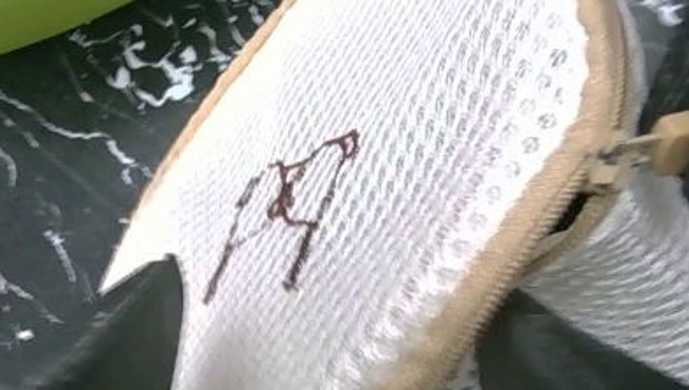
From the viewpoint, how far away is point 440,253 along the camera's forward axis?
11.8 cm

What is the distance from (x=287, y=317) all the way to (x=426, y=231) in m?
0.03

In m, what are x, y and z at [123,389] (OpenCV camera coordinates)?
(-0.032, 0.028, 0.109)

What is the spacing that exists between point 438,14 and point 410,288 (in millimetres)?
58

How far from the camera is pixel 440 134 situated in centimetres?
13.1

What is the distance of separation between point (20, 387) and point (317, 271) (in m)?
0.06

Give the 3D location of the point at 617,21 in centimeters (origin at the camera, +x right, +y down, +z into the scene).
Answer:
(4.3, -2.7, 11.9)

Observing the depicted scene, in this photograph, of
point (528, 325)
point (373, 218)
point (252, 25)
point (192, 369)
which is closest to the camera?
point (528, 325)

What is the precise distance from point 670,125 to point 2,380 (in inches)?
3.65

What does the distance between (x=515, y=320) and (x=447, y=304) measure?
1.0 centimetres

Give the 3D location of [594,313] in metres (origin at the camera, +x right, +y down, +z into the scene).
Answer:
(0.043, 0.020, 0.131)

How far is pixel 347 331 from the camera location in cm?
12.6

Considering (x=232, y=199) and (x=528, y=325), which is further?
(x=232, y=199)

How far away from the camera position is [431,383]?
117 mm

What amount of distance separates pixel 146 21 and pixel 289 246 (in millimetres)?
234

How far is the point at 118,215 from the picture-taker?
1.103ft

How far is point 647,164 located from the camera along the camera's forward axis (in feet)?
0.37

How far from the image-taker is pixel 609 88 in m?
0.11

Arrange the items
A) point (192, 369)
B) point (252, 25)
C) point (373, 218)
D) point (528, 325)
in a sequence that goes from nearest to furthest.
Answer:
1. point (528, 325)
2. point (373, 218)
3. point (192, 369)
4. point (252, 25)

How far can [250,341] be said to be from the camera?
0.14 metres

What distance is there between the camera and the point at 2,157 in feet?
1.17

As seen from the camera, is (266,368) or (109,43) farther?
(109,43)

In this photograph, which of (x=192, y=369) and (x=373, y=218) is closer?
(x=373, y=218)
